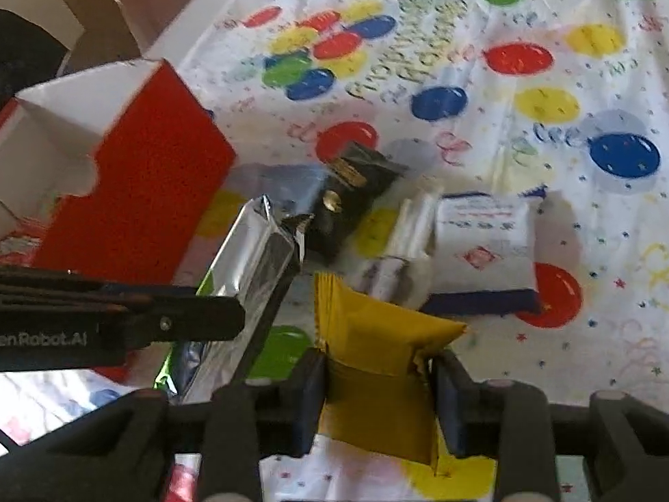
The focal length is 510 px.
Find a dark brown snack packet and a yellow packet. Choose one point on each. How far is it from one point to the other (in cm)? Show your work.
Dark brown snack packet: pixel (362, 173), depth ≈ 28.8 cm
Yellow packet: pixel (377, 345), depth ≈ 13.0 cm
Gap across the image ≈ 6.7 cm
Depth gap = 28.8 - 13.0 = 15.8 cm
Straight-line distance = √(gap across the image² + depth gap²) = √(6.7² + 15.8²) = 17.2 cm
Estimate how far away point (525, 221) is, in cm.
26.0
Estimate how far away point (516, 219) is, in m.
0.262
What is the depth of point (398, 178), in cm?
29.4
